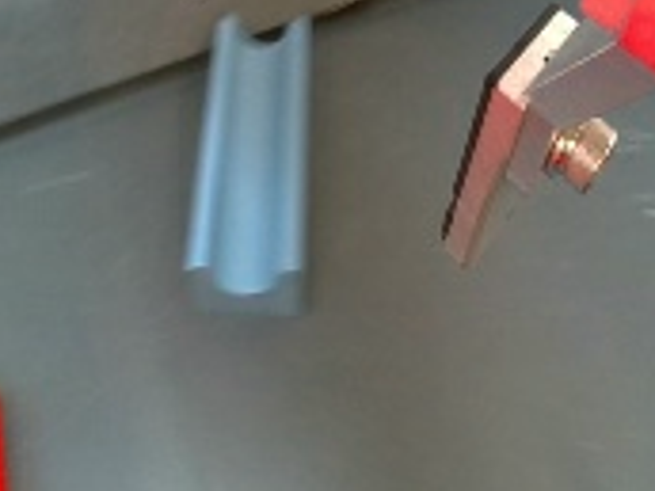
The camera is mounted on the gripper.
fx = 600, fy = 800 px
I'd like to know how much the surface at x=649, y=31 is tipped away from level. Approx. 84°.
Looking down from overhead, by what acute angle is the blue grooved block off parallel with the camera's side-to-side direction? Approx. 90°.
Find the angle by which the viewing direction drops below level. Approx. 56°.
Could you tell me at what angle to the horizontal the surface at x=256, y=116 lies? Approx. 13°.
